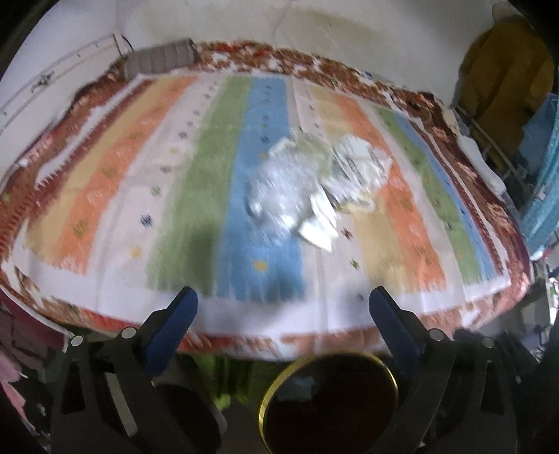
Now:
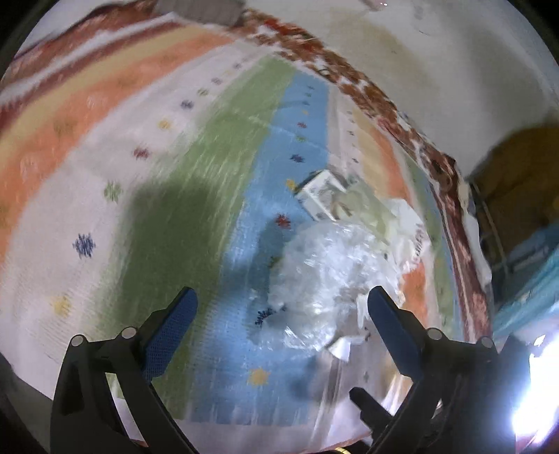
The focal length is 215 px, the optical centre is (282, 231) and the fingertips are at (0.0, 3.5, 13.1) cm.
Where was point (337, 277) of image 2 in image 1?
[286, 186]
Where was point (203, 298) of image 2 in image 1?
[218, 224]
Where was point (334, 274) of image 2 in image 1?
[283, 184]
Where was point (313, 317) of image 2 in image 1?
[277, 211]
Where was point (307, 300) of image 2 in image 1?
[270, 202]
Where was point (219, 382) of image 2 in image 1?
[233, 269]
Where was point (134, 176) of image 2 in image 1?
[166, 180]
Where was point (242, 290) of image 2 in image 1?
[241, 215]
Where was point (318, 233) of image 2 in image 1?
[267, 166]
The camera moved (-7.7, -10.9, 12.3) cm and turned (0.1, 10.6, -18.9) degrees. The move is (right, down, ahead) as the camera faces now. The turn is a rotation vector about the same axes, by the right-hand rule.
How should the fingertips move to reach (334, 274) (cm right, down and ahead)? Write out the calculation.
Match in image 1: (283, 184)
Lens distortion: small
With the camera's turn undone = (283, 184) rotated by (-0.1, -10.6, 18.9) degrees = (259, 180)
Shift in y = 180 - 274 = -94 px
Pixels from centre = 180 - 231 = -51 px
Depth = (focal length · move down - pixels from centre · move ahead) / shift = (215 · (-10.9) - (-51) · 12.3) / (-94) = (-2343.5 - (-627.3)) / (-94) = -1716.2 / (-94) = 18.3 cm
Right of the camera ≈ 4.5 cm
Down from the camera ≈ 3.8 cm
From the fingertips = (right, down, depth) - fingertips = (4.5, 3.8, 18.3) - (0.0, 3.5, 13.1) = (4.5, 0.3, 5.2) cm
Between the fingers? no
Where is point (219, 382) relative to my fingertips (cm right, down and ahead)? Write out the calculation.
Match in image 1: (233, 269)
Lens distortion: too large to triangulate
Depth by eye ≈ 14.4 cm
Right of the camera ≈ -5.4 cm
Down from the camera ≈ 12.9 cm
From the fingertips = (right, down, depth) - fingertips = (-5.4, 12.9, 14.4) - (0.0, 3.5, 13.1) = (-5.4, 9.4, 1.3) cm
Between the fingers? no
